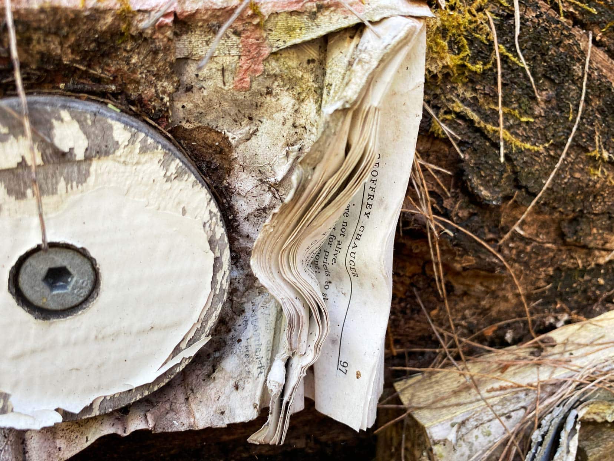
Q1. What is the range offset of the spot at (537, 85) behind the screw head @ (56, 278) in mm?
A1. 51

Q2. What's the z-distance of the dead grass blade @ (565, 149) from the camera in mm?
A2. 233

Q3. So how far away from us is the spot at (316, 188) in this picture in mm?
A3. 172

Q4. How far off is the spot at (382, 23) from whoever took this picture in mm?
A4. 172

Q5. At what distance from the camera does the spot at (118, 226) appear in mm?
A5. 179

